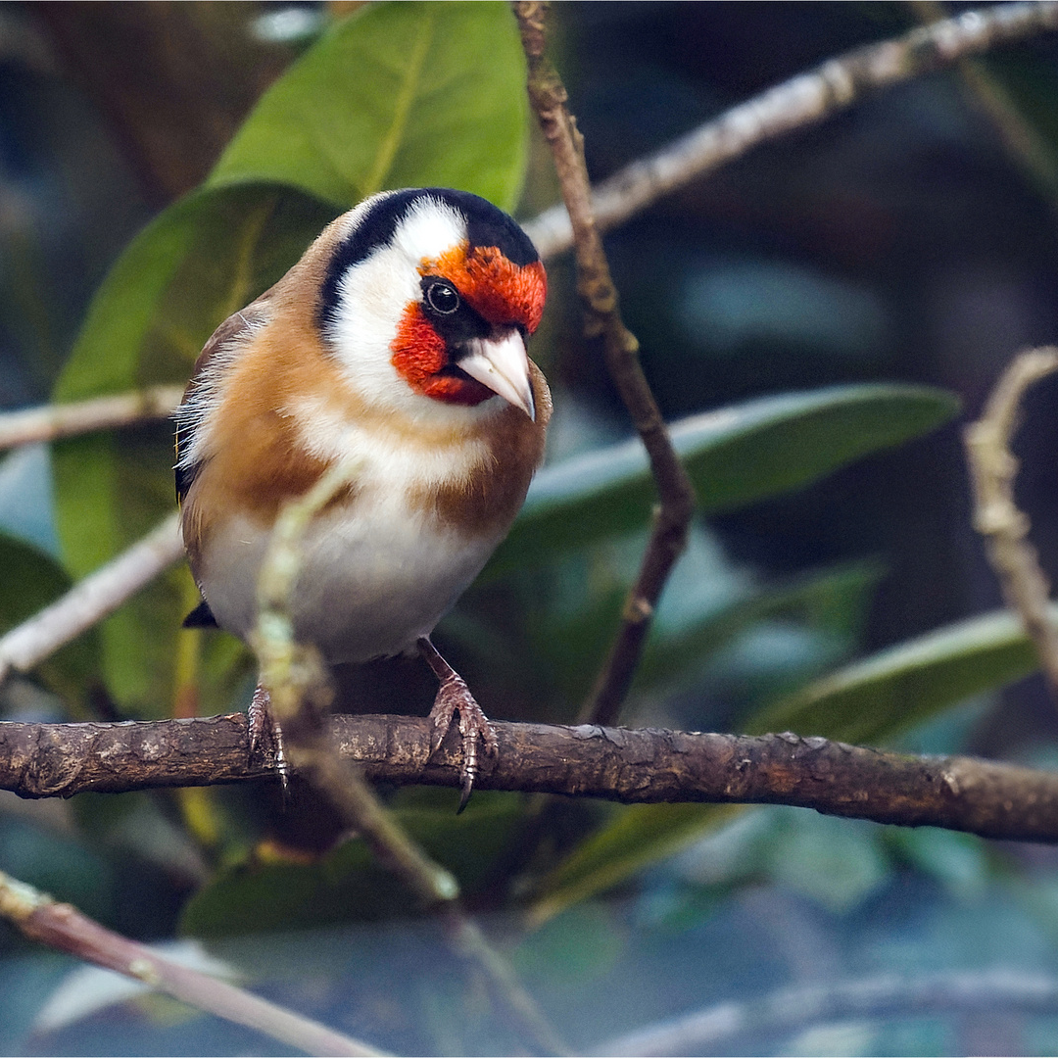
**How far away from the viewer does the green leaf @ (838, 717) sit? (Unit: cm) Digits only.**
30.4

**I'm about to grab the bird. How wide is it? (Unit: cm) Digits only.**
5.1

